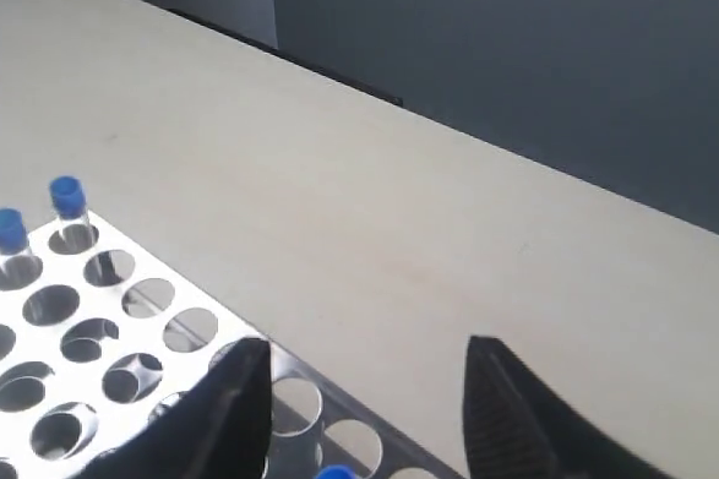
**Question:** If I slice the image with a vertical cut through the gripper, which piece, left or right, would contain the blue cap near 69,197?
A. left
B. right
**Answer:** A

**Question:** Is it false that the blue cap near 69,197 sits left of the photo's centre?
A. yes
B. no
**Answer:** B

